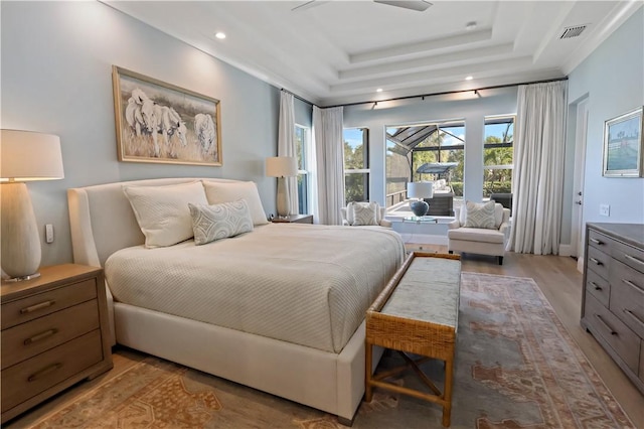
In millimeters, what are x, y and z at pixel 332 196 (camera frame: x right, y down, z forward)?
(207, -346, 6234)

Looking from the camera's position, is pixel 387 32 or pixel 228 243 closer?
pixel 228 243

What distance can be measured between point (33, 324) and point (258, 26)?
321 cm

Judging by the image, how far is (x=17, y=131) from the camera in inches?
68.4

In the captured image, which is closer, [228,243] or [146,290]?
[146,290]

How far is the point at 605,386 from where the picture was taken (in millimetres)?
1848

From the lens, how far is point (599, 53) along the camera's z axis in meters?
3.54

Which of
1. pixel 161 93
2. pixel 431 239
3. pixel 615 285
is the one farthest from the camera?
pixel 431 239

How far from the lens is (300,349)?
1633 millimetres

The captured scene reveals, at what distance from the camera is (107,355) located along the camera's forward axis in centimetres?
207

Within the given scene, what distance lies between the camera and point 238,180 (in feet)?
13.8

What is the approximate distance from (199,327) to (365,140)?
17.0 feet

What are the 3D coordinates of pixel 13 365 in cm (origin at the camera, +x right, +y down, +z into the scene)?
(-157, 77, 162)

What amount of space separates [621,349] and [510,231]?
3503mm

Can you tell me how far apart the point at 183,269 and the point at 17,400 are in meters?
1.00

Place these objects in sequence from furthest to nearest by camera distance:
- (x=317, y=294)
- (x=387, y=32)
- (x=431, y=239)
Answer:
(x=431, y=239)
(x=387, y=32)
(x=317, y=294)

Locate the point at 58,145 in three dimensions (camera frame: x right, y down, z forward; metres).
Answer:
(-1.62, -0.42, 1.96)

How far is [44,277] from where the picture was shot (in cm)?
188

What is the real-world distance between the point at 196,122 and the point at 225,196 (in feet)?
2.98

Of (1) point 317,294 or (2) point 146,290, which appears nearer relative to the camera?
(1) point 317,294

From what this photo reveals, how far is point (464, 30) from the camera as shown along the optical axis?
395cm

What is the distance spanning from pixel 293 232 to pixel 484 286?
7.23 ft

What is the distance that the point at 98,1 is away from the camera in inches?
101
